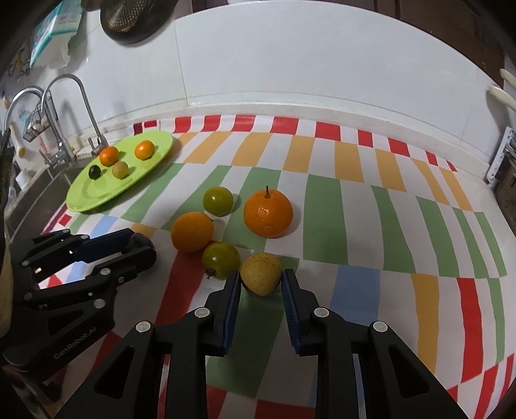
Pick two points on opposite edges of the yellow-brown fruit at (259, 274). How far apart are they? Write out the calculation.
Physical size ≈ 2.7 cm
Edge pixels: (255, 294), (265, 252)
Size in the image = sqrt((265 - 255)^2 + (294 - 252)^2) = 43 px
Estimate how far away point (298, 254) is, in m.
0.159
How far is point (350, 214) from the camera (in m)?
0.184
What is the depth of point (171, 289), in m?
0.141
